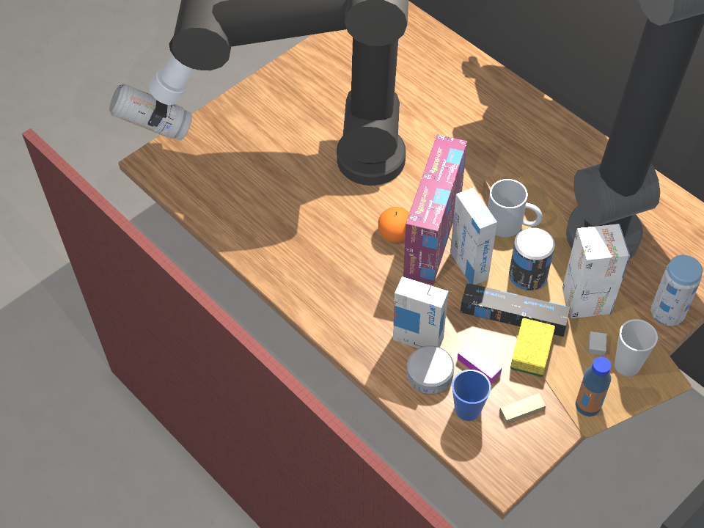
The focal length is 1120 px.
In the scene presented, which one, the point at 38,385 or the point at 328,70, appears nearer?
the point at 328,70

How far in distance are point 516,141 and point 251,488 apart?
0.937 metres

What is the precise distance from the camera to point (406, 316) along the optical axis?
1988 millimetres

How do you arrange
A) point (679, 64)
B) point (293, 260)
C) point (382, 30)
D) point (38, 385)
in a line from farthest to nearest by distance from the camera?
point (38, 385), point (293, 260), point (382, 30), point (679, 64)

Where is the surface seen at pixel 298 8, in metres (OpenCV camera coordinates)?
(-0.094, -0.454, 1.980)

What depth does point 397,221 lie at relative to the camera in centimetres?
215.3

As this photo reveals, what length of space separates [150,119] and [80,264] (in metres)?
0.380

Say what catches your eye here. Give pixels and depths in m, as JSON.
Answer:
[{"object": "box", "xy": [419, 314], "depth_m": 1.967}]

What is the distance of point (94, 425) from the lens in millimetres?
2744

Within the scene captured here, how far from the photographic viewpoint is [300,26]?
1996 millimetres

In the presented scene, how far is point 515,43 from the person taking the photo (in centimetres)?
254.2

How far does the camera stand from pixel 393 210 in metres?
2.168

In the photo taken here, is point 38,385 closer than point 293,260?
No

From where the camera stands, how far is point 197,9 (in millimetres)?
2042

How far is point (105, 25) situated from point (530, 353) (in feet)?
6.971

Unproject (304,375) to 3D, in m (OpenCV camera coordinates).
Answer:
(-0.120, 0.283, 2.818)

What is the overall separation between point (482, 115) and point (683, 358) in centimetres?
86.8

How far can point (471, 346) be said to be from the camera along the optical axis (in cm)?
203.6
